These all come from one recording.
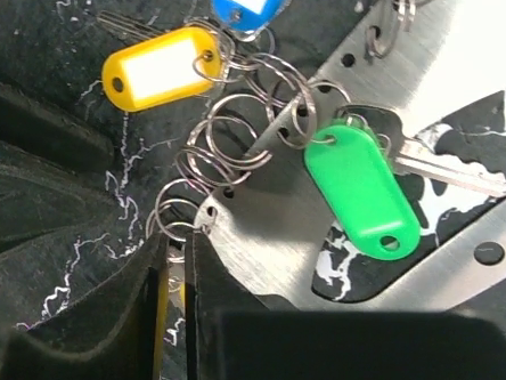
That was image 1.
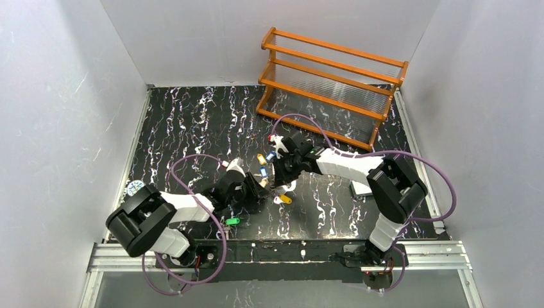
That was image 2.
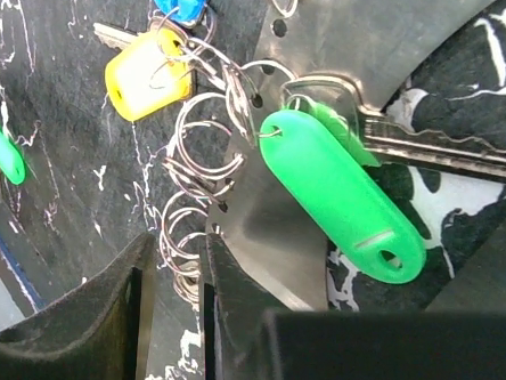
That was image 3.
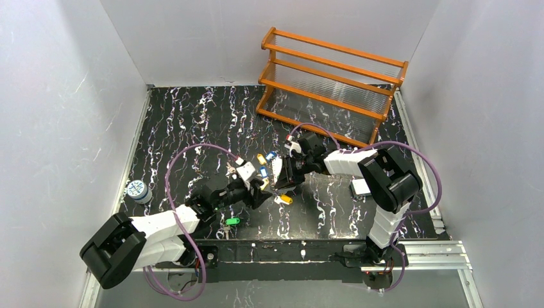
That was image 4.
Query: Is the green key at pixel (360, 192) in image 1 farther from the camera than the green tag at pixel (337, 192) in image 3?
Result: Yep
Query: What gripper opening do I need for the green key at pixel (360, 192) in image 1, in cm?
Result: 2.2 centimetres
